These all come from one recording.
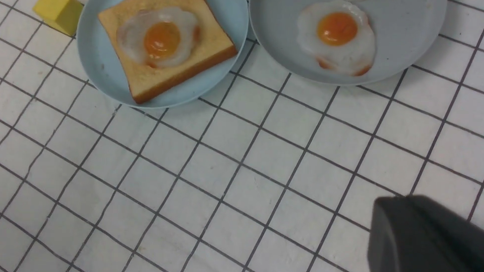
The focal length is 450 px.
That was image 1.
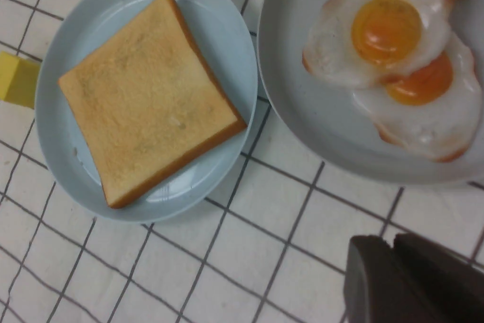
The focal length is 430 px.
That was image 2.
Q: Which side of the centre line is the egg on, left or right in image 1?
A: Right.
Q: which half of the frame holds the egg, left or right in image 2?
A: Right.
